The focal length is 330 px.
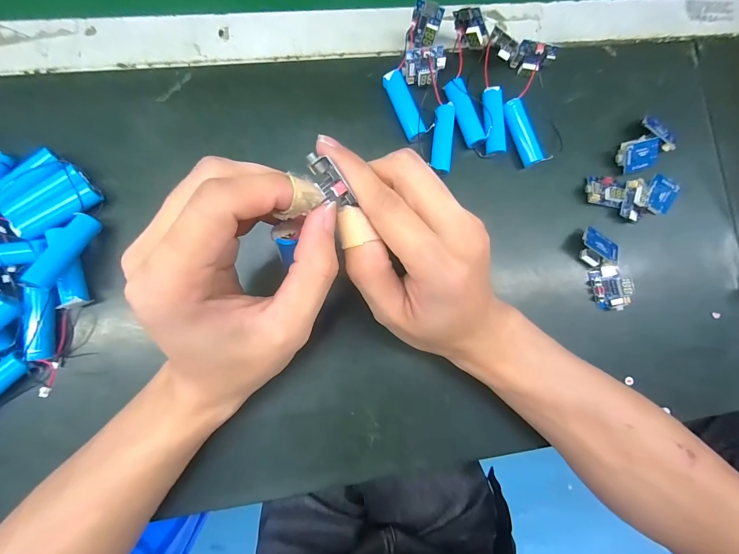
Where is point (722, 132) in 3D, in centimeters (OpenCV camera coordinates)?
(29.4, -12.0, 27.7)

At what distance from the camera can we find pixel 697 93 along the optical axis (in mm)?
282

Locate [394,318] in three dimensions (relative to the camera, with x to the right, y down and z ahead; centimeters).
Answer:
(1.2, 2.0, 16.0)

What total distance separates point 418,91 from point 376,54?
0.143 feet

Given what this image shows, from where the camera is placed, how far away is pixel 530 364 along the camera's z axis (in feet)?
0.65

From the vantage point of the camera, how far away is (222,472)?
22.3 cm

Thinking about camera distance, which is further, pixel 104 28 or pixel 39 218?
pixel 104 28

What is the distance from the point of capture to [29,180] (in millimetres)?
210

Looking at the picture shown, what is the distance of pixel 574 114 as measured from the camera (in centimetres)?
26.5

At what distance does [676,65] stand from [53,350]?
51.5 cm

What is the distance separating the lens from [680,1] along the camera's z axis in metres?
0.29

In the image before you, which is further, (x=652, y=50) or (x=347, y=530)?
(x=347, y=530)

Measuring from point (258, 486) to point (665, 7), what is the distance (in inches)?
19.62

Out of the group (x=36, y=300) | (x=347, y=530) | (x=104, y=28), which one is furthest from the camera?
(x=347, y=530)

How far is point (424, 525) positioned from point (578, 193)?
378 millimetres

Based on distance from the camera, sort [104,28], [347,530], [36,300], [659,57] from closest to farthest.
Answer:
1. [36,300]
2. [104,28]
3. [659,57]
4. [347,530]

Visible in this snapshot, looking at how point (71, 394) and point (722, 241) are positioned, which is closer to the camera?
point (71, 394)

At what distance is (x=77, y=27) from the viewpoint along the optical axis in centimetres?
23.5

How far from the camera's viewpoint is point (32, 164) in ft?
0.69

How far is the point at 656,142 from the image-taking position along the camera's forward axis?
0.26 meters

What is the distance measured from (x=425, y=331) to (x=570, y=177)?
0.19 meters

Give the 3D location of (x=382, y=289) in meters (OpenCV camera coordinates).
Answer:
(0.006, 0.006, 0.153)

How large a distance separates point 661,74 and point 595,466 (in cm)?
31.5
